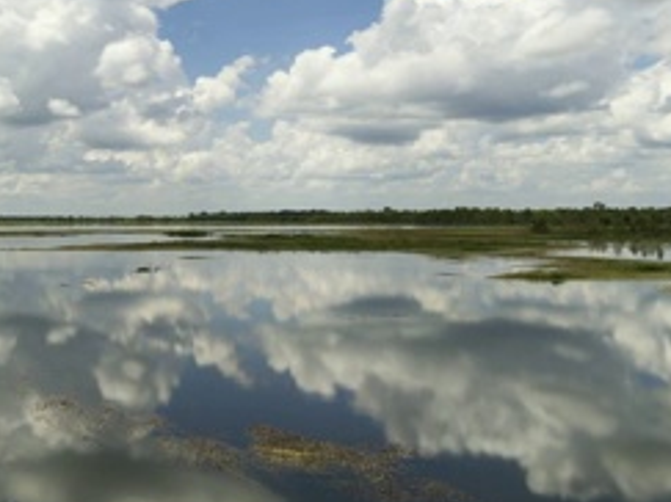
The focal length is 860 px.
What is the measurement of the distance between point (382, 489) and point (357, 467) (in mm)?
1598

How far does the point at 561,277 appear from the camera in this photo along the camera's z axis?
65674 millimetres

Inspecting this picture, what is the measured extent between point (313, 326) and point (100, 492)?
23.5m

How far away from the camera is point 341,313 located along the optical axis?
46.6 meters

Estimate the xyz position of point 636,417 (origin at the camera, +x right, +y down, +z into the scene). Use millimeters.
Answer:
(8455, 4706, 25189)

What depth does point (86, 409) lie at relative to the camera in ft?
84.6

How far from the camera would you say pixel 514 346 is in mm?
36253

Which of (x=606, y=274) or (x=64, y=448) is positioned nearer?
(x=64, y=448)

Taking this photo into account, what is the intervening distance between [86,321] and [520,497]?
29421 mm

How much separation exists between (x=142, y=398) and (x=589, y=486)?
1411cm

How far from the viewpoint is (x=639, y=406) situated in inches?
1042

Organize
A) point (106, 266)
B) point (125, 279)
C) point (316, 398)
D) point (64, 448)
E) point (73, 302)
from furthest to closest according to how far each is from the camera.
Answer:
point (106, 266)
point (125, 279)
point (73, 302)
point (316, 398)
point (64, 448)

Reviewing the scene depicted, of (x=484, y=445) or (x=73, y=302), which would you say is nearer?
(x=484, y=445)

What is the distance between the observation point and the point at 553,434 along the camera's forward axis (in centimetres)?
2347

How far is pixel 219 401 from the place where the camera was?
27.1 metres

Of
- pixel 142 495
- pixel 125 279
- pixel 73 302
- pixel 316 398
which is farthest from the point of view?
pixel 125 279

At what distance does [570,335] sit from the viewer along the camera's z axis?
39.1m

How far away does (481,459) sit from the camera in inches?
845

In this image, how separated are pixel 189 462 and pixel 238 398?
679cm

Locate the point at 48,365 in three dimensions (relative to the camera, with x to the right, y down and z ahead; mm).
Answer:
(-10945, 4359, 32144)

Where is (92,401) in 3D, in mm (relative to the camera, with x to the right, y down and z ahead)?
(-7685, 4735, 26794)

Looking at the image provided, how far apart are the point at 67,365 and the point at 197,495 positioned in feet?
50.8
